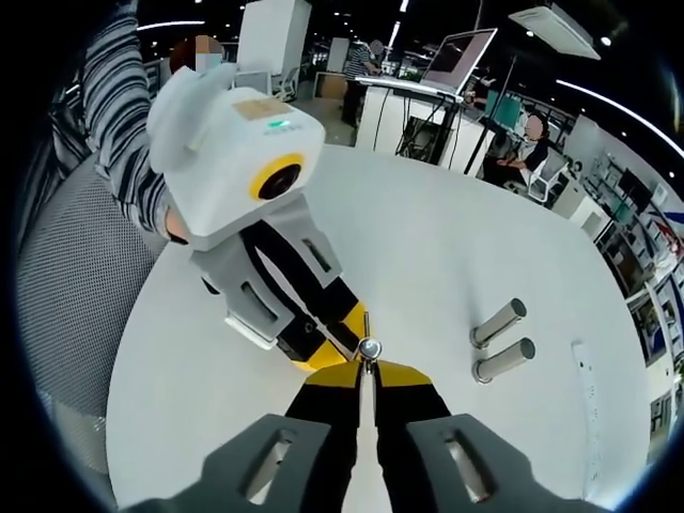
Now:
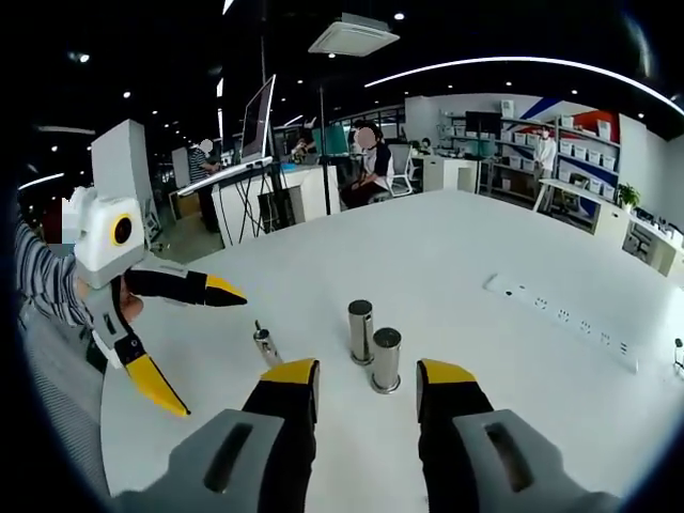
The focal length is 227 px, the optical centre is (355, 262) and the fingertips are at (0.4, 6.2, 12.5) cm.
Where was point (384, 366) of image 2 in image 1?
[498, 363]
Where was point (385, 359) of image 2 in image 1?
[505, 360]
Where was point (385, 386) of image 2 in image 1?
[481, 375]
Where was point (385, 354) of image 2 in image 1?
[512, 358]
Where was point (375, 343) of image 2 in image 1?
[519, 346]
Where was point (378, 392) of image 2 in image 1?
[473, 376]
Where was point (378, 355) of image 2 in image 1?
[507, 355]
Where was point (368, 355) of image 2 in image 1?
[484, 342]
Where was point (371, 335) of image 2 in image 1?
[512, 334]
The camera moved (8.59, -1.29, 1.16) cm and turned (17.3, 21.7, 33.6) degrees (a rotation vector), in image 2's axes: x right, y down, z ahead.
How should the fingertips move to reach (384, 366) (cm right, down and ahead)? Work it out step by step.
In image 1: (498, 363)
Lens distortion: too large to triangulate
Estimated depth ≈ 15.0 cm
Right of the camera ≈ 2.0 cm
Down from the camera ≈ 7.5 cm
Offset = (right, down, depth) - fingertips = (2.0, 7.5, 15.0) - (0.4, 6.2, 12.5) = (1.6, 1.3, 2.5) cm
Would closing now pinch that exact spot? no
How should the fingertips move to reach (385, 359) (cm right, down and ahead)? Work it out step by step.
In image 1: (505, 360)
Lens distortion: too large to triangulate
Estimated depth ≈ 14.5 cm
Right of the camera ≈ 2.0 cm
Down from the camera ≈ 6.7 cm
Offset = (right, down, depth) - fingertips = (2.0, 6.7, 14.5) - (0.4, 6.2, 12.5) = (1.6, 0.5, 2.0) cm
Would closing now pinch that exact spot? no
